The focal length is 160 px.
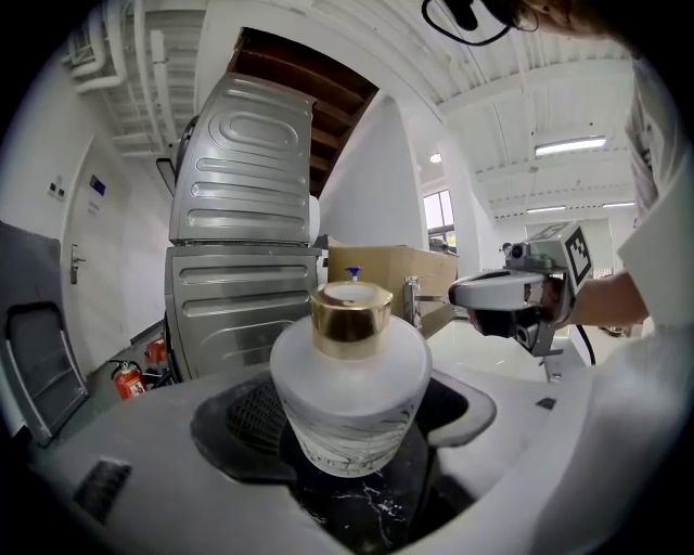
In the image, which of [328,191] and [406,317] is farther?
[328,191]

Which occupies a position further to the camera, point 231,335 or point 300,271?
point 300,271

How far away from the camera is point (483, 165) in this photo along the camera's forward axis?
6.824ft

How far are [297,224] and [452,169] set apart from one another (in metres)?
1.948

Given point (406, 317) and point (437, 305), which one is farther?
point (437, 305)

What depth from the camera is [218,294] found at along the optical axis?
0.413 metres

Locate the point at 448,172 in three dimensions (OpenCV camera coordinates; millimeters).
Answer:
(1164, -1215, 1521)

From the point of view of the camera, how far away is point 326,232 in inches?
77.82

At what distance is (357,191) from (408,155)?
1.962 ft

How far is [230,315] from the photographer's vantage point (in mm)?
433

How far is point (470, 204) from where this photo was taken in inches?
55.17

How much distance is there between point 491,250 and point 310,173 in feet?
21.483

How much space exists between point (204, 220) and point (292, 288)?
1.181 feet

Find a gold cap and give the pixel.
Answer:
(351, 326)

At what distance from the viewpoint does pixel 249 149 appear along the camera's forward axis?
44.4 cm

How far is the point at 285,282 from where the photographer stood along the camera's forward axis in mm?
546

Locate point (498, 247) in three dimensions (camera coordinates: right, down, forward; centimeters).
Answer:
(547.0, -109.6, 464.4)

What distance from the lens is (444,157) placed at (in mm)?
1510
